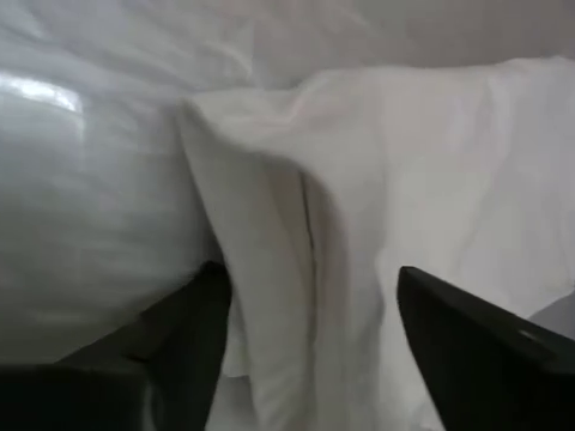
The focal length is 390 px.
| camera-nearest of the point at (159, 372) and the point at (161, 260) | The point at (159, 372). |
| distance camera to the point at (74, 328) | 0.086 metres. |
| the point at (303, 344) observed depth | 0.120 metres. |
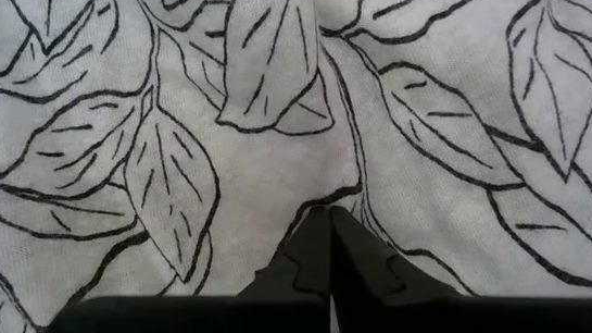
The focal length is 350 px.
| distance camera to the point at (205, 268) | 0.105 metres. |
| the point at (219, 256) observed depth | 0.105 metres. |
